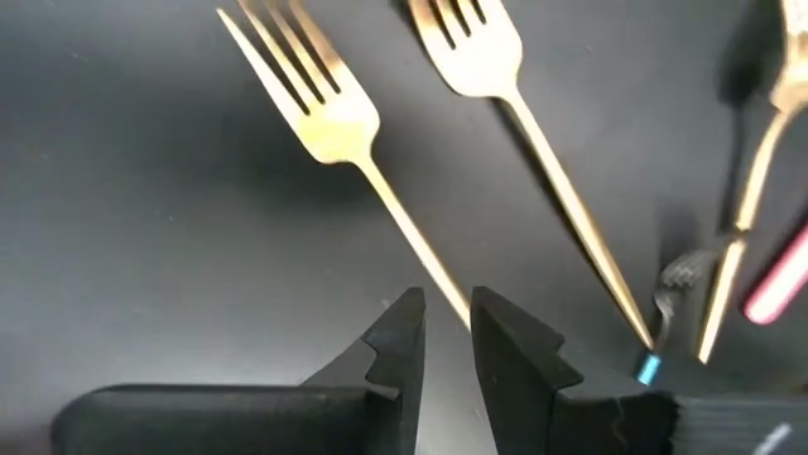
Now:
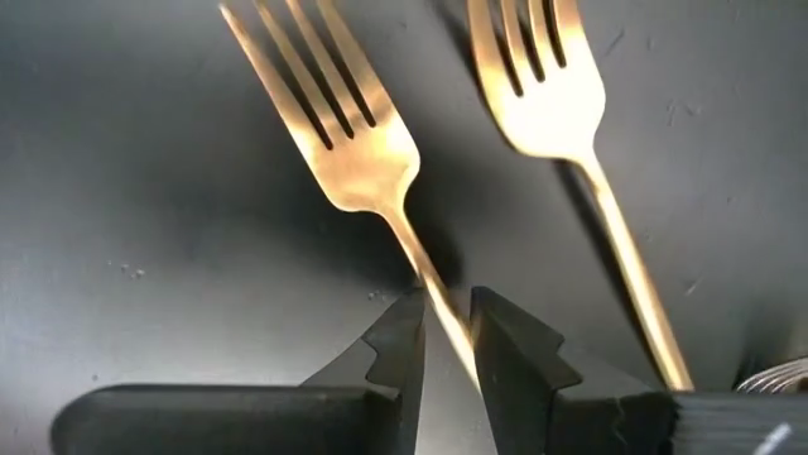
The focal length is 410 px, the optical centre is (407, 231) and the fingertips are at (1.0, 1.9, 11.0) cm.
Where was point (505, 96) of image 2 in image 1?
[442, 49]
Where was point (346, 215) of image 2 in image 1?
[326, 167]
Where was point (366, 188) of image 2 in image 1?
[340, 144]
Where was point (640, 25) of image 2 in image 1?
out of view
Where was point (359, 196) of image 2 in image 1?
[335, 150]
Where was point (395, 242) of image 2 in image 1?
[369, 184]
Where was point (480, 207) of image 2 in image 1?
[432, 146]
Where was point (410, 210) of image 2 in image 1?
[377, 158]
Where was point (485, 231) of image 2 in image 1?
[439, 167]
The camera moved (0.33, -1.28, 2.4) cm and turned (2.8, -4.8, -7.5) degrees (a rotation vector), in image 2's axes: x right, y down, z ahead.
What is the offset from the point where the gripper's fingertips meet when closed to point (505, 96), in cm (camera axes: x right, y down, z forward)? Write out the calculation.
Match in image 1: (442, 49)
Lens distortion: small
With the camera's turn undone = (442, 49) rotated by (-2.8, 4.8, 7.5) degrees = (498, 79)
Disparity in y = 79 − 96 = -17 px
Pixels from centre = 79 − 231 = -152 px
Depth = (focal length × move down − pixels from centre × move ahead) / disparity = (410 × (-1.28) − (-152) × 2.4) / (-17) = (-524.8 − (-364.8)) / (-17) = -160 / (-17) = 9.4 cm
Right of the camera = (x − centre x) × depth / focal length = (505 − 407) × 9.4 / 410 = 2.2 cm
Down from the camera = (y − centre y) × depth / focal length = (96 − 231) × 9.4 / 410 = -3.1 cm
Offset = (right, down, depth) − fingertips = (2.2, -3.1, 9.4) − (1.0, 1.9, 11.0) = (1.2, -5.0, -1.6) cm
Would closing now pinch that exact spot? no
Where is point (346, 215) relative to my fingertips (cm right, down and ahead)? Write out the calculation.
Match in image 1: (326, 167)
Lens distortion: small
With the camera's turn undone = (326, 167) rotated by (-2.8, 4.8, 7.5) degrees = (369, 180)
Disparity in y = 180 − 215 = -35 px
Pixels from centre = 180 − 231 = -51 px
Depth = (focal length × move down − pixels from centre × move ahead) / disparity = (410 × (-1.28) − (-51) × 2.4) / (-35) = (-524.8 − (-122.4)) / (-35) = -402.4 / (-35) = 11.5 cm
Right of the camera = (x − centre x) × depth / focal length = (346 − 407) × 11.5 / 410 = -1.7 cm
Down from the camera = (y − centre y) × depth / focal length = (215 − 231) × 11.5 / 410 = -0.4 cm
Offset = (right, down, depth) − fingertips = (-1.7, -0.4, 11.5) − (1.0, 1.9, 11.0) = (-2.7, -2.3, 0.5) cm
Would closing now pinch that exact spot? no
